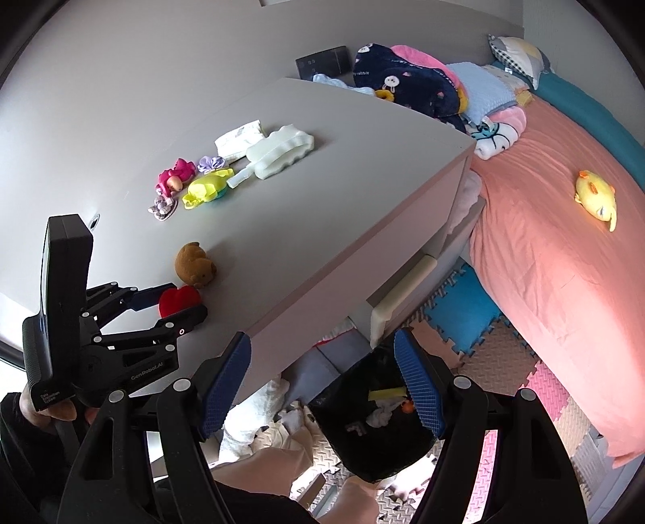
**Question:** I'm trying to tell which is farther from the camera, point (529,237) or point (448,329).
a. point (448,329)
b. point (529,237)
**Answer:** a

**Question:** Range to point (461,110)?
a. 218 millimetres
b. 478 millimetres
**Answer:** b

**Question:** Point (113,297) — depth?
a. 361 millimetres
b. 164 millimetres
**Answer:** b

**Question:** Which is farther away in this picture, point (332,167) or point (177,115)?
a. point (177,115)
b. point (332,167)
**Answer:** a

